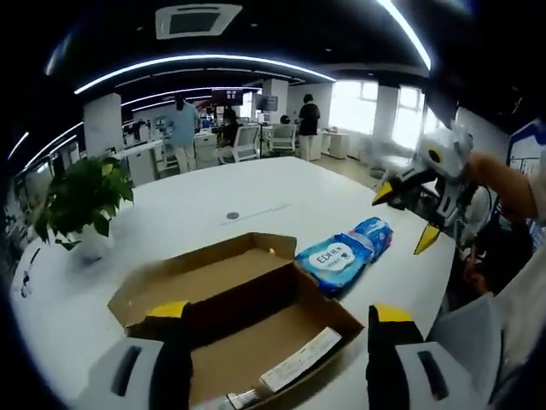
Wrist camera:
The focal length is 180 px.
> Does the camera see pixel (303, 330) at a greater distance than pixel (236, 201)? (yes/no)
no
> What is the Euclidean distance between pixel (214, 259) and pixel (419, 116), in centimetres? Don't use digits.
four hundred seventy-two centimetres
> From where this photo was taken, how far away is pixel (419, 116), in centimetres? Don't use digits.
two hundred sixty-six centimetres
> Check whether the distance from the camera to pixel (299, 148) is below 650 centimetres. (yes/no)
yes
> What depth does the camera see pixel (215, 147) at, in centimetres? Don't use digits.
two hundred sixty-two centimetres
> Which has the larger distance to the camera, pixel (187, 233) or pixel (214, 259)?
pixel (187, 233)
